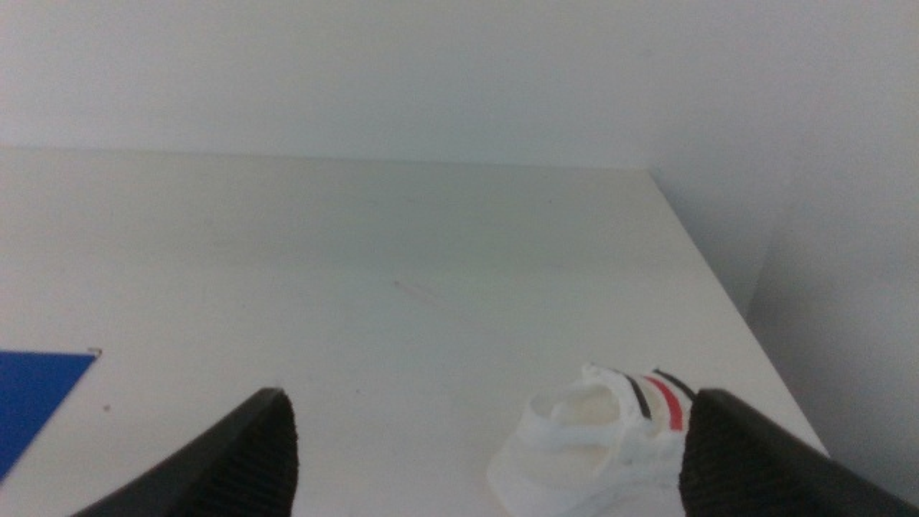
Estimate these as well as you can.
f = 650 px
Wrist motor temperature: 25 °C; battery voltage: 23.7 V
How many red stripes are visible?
There is one red stripe.
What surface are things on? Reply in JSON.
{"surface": "pale, plain tabletop"}
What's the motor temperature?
The wrist motor temperature is 25 °C.
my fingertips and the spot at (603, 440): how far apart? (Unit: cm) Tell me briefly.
Looks like 18.4 centimeters.
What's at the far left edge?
A flat blue object, partly in view
